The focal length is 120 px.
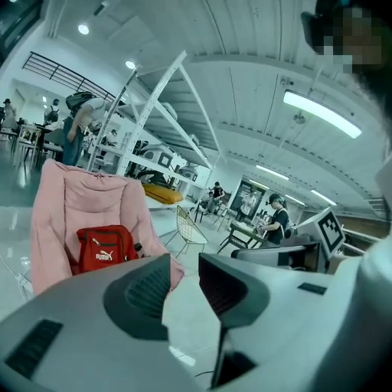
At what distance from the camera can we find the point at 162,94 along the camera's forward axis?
3.413 ft

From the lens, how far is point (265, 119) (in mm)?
1968

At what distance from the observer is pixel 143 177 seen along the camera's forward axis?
6.085 ft

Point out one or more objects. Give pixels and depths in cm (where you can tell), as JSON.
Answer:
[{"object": "seat", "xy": [63, 203]}, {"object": "backpack", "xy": [102, 249], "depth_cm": 39.3}]

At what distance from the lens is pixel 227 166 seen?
188.15 inches

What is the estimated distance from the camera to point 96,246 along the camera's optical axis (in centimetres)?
37.5

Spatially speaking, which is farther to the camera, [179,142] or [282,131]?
[282,131]

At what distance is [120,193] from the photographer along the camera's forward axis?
64.6 cm

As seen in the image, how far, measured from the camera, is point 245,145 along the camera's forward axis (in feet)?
11.176

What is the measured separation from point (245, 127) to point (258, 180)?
316.1 cm

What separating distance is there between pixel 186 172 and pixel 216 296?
7.097 ft

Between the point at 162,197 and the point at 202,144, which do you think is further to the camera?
the point at 202,144

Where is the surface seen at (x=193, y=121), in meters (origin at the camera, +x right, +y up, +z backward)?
(-0.019, 1.067, -1.483)

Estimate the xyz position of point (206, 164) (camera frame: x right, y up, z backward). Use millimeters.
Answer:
(183, 548, -1959)

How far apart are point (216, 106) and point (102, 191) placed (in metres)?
2.800

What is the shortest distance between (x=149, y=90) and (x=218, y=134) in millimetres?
2862

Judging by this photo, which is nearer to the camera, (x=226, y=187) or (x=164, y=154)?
(x=164, y=154)

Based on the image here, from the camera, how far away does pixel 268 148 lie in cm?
296.0
